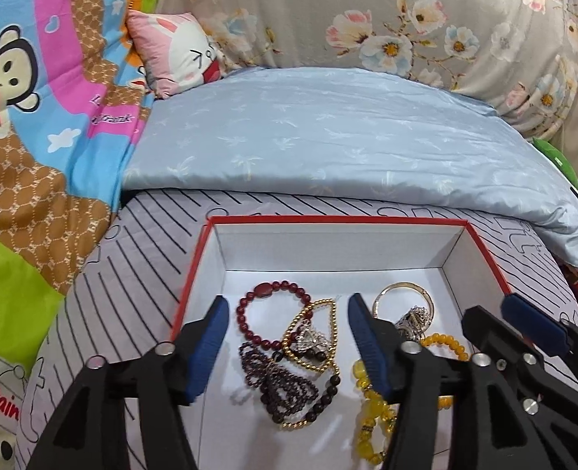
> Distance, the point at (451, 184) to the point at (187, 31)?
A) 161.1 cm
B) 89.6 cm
B)
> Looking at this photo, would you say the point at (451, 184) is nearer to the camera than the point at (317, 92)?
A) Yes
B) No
A)
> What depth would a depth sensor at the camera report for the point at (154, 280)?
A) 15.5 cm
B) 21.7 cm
B)
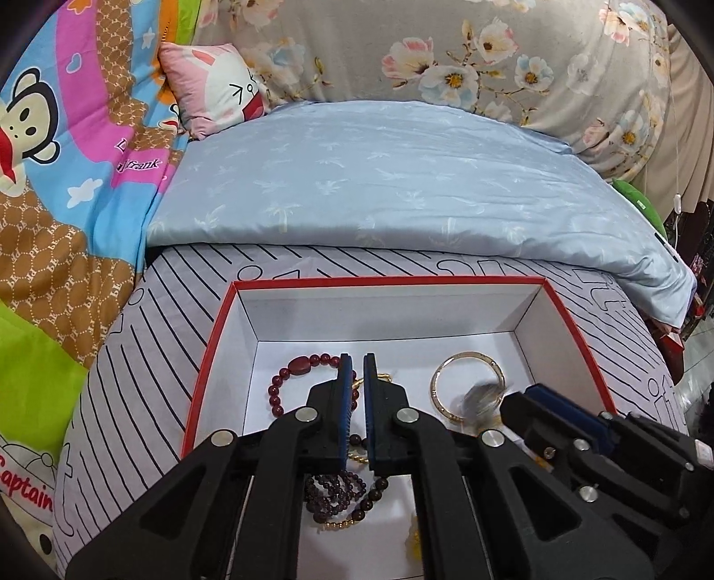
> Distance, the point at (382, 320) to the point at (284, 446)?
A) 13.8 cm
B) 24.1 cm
A)
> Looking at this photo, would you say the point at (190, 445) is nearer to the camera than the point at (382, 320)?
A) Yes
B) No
A)
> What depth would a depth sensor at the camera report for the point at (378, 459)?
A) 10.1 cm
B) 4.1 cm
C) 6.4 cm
C)
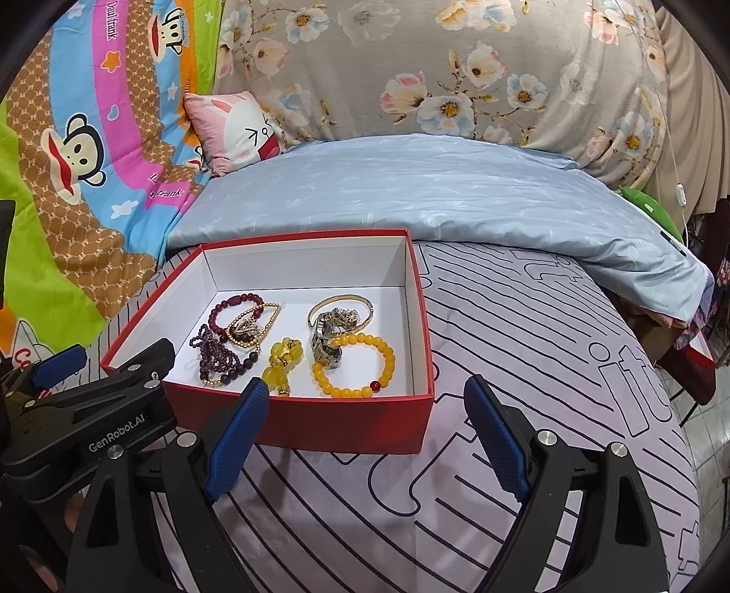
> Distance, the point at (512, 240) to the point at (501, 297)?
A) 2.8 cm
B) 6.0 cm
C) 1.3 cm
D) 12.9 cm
D)
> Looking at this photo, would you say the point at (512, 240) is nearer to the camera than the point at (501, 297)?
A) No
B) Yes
A)
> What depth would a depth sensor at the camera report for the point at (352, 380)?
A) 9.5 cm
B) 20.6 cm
B)
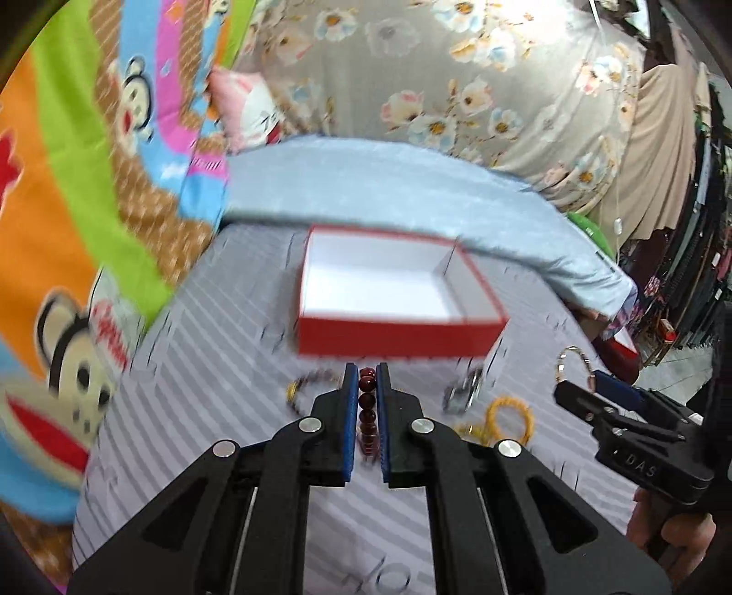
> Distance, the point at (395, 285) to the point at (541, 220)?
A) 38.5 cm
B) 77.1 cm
B)
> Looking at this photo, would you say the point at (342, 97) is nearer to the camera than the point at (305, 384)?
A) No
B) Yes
A)
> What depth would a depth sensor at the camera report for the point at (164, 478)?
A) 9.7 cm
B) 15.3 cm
B)
